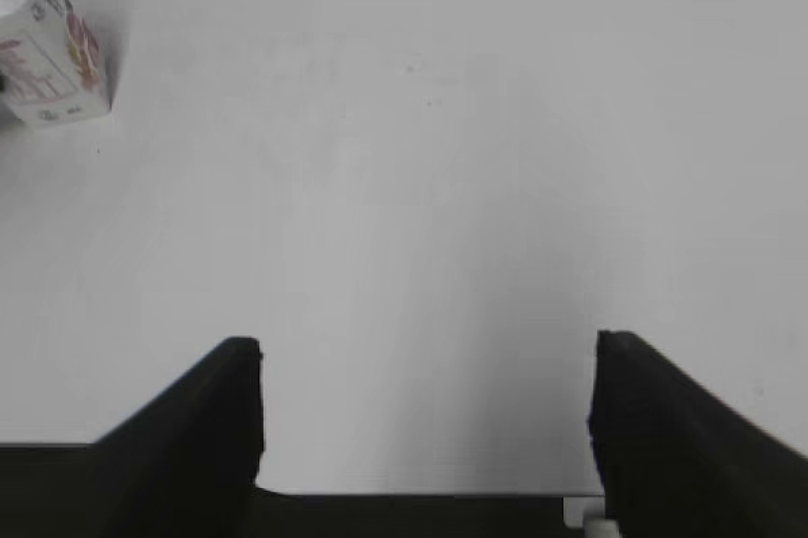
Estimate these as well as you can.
(1) Quick one: is the bottle seen at (47, 49) leftward of the tool tip?
A: No
B: Yes
Solution: B
(2) According to the camera on the gripper, do we move up or down to point at the bottle seen at (47, 49)?
A: down
B: up
Solution: B
(3) 0.6 m forward along the gripper axis — would that still leave it short of the bottle seen at (47, 49)?
A: Yes
B: No
Solution: B
